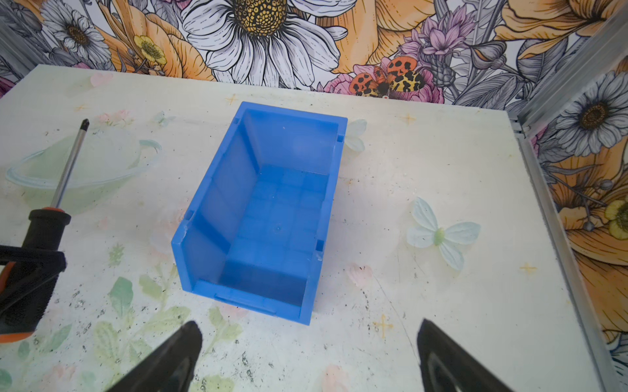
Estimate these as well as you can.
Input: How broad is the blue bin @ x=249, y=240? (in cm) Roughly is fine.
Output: 15 cm
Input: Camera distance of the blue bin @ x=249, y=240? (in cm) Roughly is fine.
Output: 34 cm
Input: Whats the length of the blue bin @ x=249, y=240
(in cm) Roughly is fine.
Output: 24 cm
